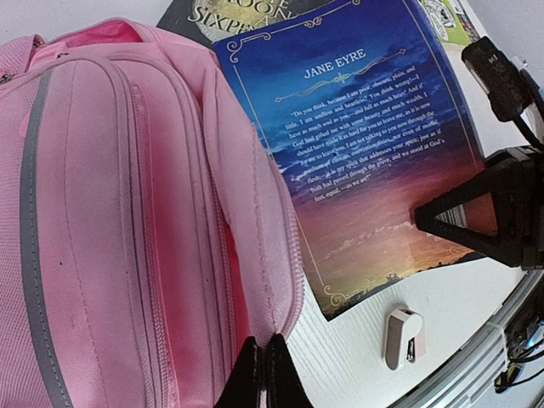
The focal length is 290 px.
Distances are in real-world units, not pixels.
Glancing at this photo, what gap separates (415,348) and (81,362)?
294mm

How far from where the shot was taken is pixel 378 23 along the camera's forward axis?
0.156 m

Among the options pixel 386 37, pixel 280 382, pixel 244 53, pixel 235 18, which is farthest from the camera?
pixel 235 18

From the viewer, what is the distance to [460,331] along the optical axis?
0.281m

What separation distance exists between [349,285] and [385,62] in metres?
0.152

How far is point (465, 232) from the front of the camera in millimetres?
157

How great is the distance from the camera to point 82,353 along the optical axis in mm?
132

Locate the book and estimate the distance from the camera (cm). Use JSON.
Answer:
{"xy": [365, 153], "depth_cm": 17.8}

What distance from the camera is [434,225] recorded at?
169 millimetres

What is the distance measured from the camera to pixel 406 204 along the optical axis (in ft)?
0.588

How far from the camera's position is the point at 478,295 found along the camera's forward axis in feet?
0.942

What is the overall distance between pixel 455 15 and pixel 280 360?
440mm

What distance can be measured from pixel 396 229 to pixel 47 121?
25.4cm

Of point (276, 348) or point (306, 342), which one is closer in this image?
point (276, 348)

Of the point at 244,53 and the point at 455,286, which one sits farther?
the point at 455,286

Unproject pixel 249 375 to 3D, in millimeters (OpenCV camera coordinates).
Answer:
(-4, 47, 68)

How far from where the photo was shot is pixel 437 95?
15.4cm

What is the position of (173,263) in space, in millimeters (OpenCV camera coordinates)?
(-58, 41, 176)
